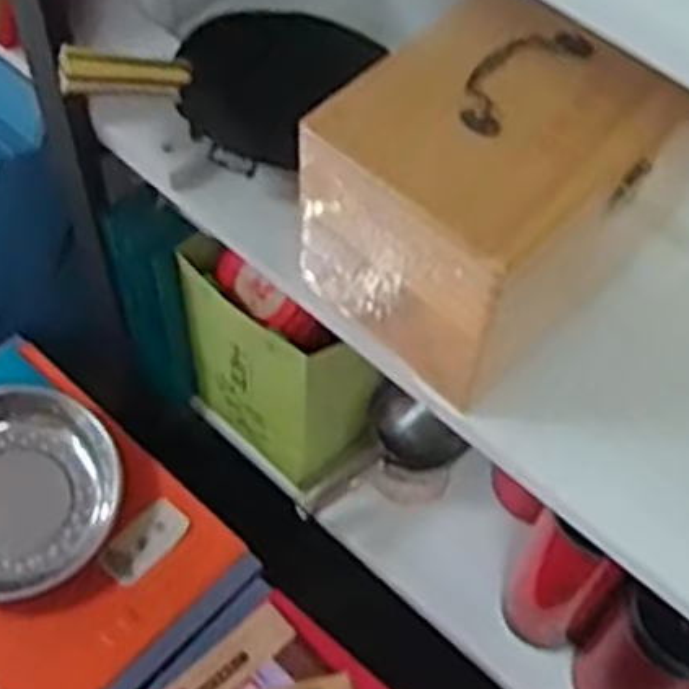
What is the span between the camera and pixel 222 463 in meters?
1.333

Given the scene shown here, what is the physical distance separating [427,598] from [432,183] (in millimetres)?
488

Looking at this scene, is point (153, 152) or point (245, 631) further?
point (245, 631)

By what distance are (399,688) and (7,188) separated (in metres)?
0.786

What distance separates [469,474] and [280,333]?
0.279 metres

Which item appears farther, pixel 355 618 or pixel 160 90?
pixel 355 618

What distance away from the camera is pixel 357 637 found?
135.0 cm

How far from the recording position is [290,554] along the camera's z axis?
1.356 m

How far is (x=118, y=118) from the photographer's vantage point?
2.501 feet

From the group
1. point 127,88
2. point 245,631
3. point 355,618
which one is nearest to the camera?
point 127,88

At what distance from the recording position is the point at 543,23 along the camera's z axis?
0.634m

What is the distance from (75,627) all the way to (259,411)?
0.250 meters

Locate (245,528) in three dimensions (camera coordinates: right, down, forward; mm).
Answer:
(-128, 237, 1343)

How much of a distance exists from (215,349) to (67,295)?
30.7cm

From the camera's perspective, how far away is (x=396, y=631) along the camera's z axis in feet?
4.434

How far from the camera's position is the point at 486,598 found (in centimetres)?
95.2

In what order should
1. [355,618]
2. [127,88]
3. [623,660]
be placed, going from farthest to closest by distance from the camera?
1. [355,618]
2. [623,660]
3. [127,88]

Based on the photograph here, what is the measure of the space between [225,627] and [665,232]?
1.595 feet

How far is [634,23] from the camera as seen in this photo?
1.347ft

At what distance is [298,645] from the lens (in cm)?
89.7

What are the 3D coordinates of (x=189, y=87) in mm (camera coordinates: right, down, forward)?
(-107, -178, 727)

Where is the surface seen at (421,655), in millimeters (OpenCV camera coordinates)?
(98, 399, 1344)

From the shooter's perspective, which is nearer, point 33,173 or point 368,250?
point 368,250
